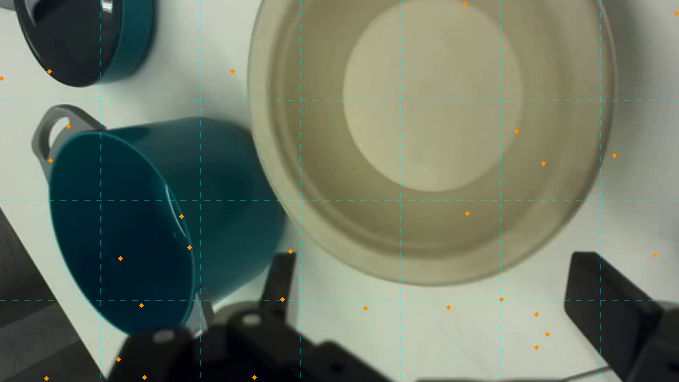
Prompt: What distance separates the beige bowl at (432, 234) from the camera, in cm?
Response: About 22.2 centimetres.

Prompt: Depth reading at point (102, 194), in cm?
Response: About 30.3 centimetres.

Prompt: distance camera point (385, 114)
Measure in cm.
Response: About 24.7 centimetres.

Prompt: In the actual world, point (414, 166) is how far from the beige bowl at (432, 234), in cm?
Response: About 3.9 centimetres.

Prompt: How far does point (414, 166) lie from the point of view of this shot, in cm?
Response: About 24.6 centimetres.

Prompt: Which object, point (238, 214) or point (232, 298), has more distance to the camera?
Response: Point (232, 298).

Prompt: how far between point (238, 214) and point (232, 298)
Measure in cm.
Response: About 10.6 centimetres.

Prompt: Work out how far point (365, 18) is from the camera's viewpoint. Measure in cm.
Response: About 23.7 centimetres.

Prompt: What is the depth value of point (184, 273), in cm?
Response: About 32.4 centimetres.

